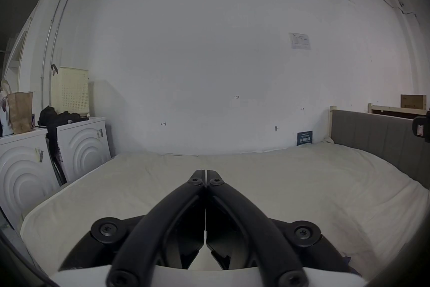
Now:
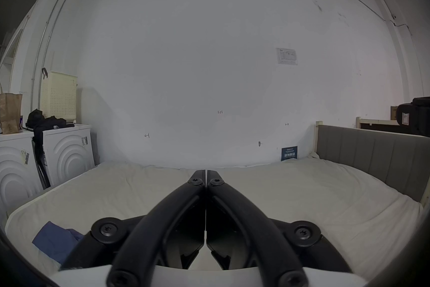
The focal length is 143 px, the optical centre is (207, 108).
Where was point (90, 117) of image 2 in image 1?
[104, 109]
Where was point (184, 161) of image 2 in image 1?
[202, 147]
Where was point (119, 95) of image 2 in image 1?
[133, 85]
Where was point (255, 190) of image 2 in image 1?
[275, 173]
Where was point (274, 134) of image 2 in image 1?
[289, 119]
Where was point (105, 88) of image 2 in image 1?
[118, 79]
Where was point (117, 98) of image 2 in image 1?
[131, 88]
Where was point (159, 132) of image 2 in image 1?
[175, 120]
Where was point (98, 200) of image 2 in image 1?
[119, 192]
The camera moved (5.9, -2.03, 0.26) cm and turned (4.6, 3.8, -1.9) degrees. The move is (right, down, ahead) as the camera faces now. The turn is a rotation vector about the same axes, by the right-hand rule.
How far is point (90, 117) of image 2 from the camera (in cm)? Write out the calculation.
In image 1: (104, 109)
Lens distortion: too large to triangulate
Depth by eye ≈ 119.5 cm
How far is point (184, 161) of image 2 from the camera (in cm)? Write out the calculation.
In image 1: (202, 147)
Lens distortion: small
Without the rotation = (202, 147) rotated by (-4.6, -3.8, 1.9) degrees = (191, 160)
Parallax in x = 191 − 184 = 7 px, too small to triangulate
Depth by eye ≈ 116.1 cm
